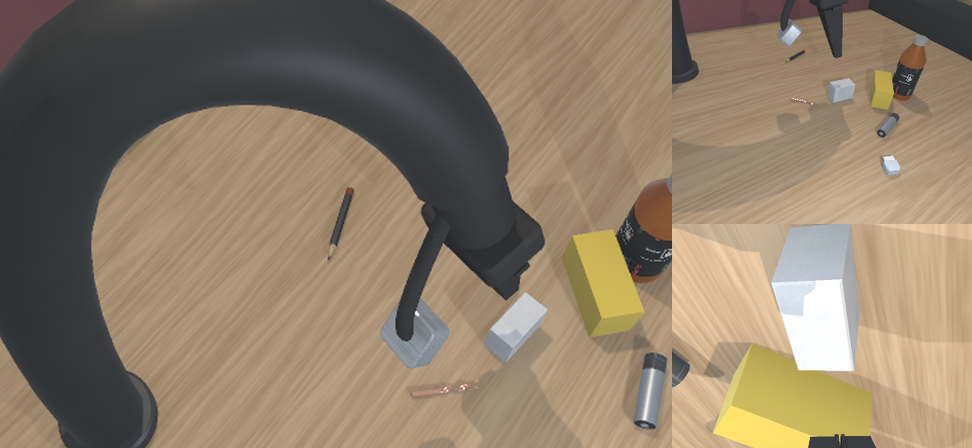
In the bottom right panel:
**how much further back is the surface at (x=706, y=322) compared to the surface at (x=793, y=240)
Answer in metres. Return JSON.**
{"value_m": 0.065}

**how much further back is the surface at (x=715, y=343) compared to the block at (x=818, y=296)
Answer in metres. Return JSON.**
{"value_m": 0.097}

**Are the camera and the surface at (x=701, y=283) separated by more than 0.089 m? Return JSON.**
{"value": true}

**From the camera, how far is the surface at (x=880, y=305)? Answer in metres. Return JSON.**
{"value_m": 0.199}

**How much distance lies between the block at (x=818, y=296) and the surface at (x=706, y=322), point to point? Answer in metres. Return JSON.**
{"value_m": 0.110}

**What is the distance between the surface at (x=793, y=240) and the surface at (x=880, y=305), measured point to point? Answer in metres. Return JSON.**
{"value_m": 0.063}

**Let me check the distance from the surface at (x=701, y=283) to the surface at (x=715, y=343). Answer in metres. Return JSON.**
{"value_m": 0.051}

